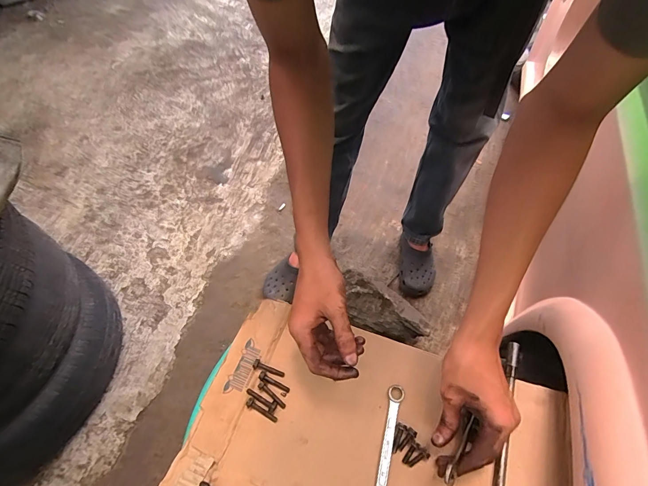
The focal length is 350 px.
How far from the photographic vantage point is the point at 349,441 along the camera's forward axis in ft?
1.288

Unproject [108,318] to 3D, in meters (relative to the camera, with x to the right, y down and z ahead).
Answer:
(-0.524, 0.183, 0.842)

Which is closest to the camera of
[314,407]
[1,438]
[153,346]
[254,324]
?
[314,407]

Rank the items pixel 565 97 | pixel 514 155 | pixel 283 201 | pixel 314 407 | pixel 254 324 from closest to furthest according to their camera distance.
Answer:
1. pixel 565 97
2. pixel 514 155
3. pixel 314 407
4. pixel 254 324
5. pixel 283 201

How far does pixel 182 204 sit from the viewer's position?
120.4cm

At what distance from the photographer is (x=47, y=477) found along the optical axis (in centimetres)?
74.4

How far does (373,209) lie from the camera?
1171mm

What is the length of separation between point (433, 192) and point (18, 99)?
1.747 meters

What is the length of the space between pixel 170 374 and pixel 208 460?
566 mm

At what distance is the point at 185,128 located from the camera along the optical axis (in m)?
1.414

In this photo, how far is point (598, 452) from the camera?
29.4 centimetres

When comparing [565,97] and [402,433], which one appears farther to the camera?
[402,433]

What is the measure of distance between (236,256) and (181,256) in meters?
0.174

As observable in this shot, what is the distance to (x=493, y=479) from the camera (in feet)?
1.179

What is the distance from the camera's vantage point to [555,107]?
0.323 m

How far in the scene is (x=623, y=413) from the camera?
295mm

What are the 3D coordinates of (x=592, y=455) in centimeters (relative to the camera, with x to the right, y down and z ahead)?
(23.0, 18.1, 29.5)

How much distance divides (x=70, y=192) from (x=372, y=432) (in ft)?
4.257

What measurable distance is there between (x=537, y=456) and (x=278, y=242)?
83.6 cm

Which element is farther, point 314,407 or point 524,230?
point 314,407

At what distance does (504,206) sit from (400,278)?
26.63 inches

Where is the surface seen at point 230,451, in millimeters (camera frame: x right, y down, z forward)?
(-103, 230, 381)

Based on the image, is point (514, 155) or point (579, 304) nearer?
point (514, 155)
